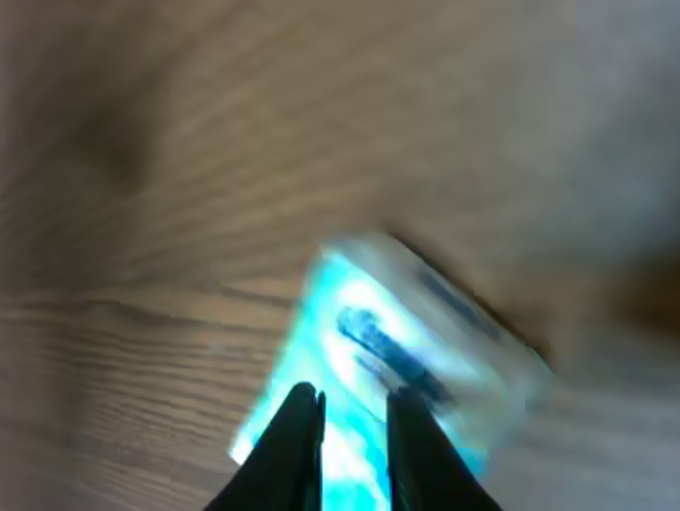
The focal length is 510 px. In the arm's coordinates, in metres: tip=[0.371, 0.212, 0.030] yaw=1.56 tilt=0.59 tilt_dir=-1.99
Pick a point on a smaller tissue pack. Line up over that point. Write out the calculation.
Smaller tissue pack: at (389, 331)
Spot straight below the gripper: (396, 386)
Error right in the picture ≈ -0.002 m
Error up in the picture ≈ 0.011 m
Picture right, in the arm's axes = (cos(yaw), sin(yaw)) = (cos(1.56), sin(1.56)) = (0.011, 1.000)
Picture up, in the arm's axes = (-sin(yaw), cos(yaw)) = (-1.000, 0.011)
Move = error right * picture right + error up * picture up = -0.002 * (0.011, 1.000) + 0.011 * (-1.000, 0.011) = (-0.011, -0.002) m
New position = tip + move = (0.371, 0.212) + (-0.011, -0.002) = (0.360, 0.210) m
Distance to move = sqrt((-0.011)^2 + (-0.002)^2) = 0.011 m
Lined up to begin with (within 0.02 m)? 0.011 < 0.02, so yes
